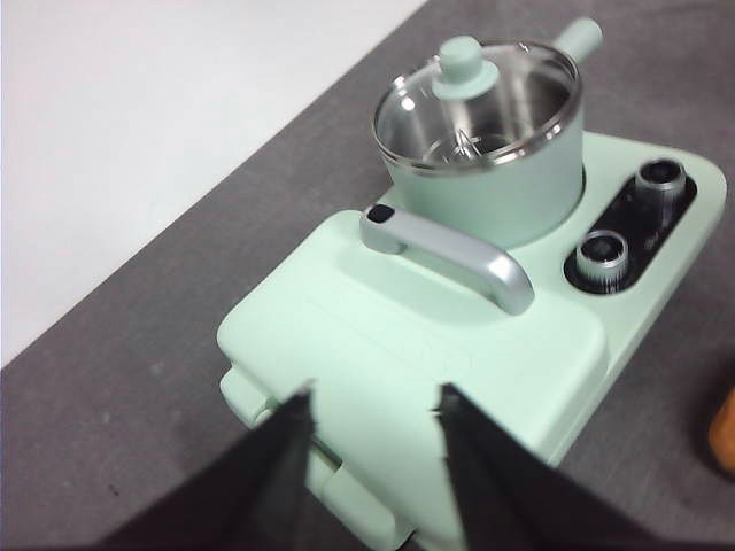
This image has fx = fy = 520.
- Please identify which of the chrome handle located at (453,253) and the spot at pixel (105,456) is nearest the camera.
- The chrome handle located at (453,253)
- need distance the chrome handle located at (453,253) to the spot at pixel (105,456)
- Approximately 38cm
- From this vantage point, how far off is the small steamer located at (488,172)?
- Approximately 36cm
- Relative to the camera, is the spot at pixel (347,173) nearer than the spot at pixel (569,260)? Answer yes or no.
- No
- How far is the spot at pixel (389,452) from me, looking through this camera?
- Approximately 30cm
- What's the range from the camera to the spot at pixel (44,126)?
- Approximately 56cm
